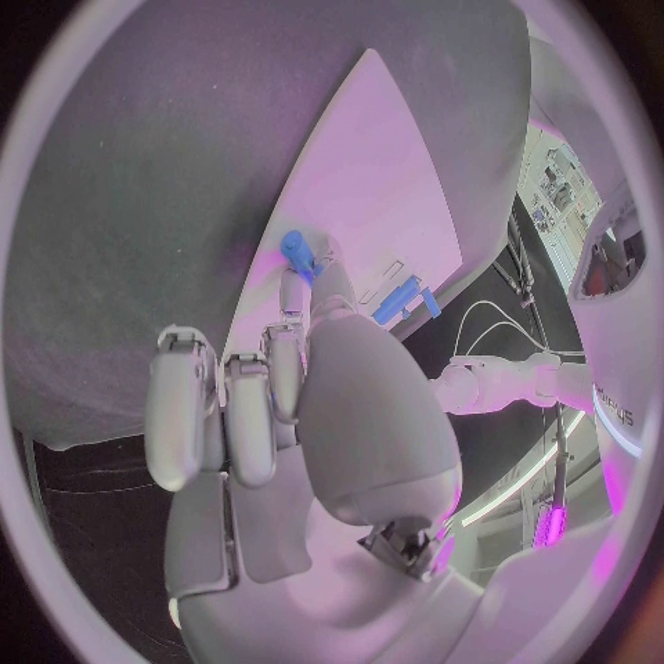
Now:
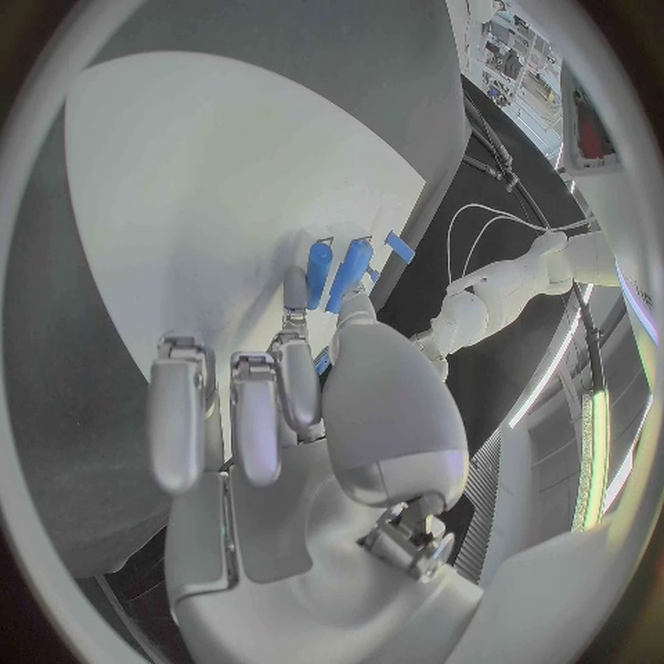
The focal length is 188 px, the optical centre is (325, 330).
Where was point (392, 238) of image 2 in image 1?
[426, 292]
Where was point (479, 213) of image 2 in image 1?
[493, 312]
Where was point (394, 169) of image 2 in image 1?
[449, 243]
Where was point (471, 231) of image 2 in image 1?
[481, 325]
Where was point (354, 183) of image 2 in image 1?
[428, 237]
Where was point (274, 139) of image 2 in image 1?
[415, 186]
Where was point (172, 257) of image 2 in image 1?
[345, 202]
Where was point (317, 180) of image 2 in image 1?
[415, 222]
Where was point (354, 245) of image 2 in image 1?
[413, 278]
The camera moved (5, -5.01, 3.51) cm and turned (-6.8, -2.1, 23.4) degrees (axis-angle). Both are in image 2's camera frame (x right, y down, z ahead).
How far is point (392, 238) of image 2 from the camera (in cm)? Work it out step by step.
Same point in image 1: (426, 292)
Lens distortion: too large to triangulate
Depth by eye ~ 22.5 cm
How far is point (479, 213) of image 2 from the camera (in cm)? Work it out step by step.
Same point in image 1: (493, 312)
Lens distortion: too large to triangulate
Depth by eye ~ 49.2 cm
